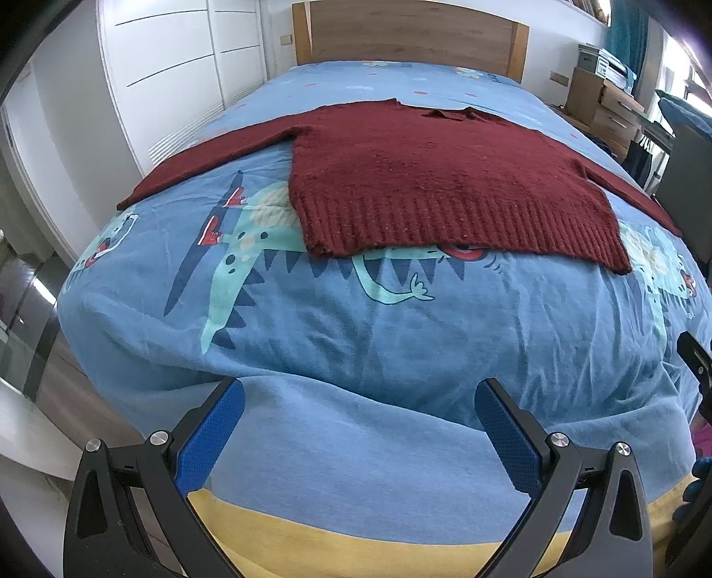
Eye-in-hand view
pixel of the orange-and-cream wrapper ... Not found
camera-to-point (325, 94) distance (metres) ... 0.581
